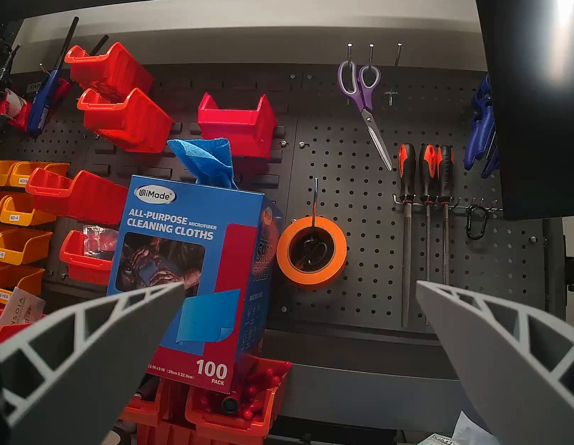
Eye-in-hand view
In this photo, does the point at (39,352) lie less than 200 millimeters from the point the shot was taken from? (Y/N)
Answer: Y
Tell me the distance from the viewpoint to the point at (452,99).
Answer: About 619 millimeters
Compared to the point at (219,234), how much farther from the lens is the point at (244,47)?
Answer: About 418 millimeters
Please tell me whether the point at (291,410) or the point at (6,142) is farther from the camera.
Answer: The point at (6,142)
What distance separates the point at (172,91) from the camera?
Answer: About 716 millimeters
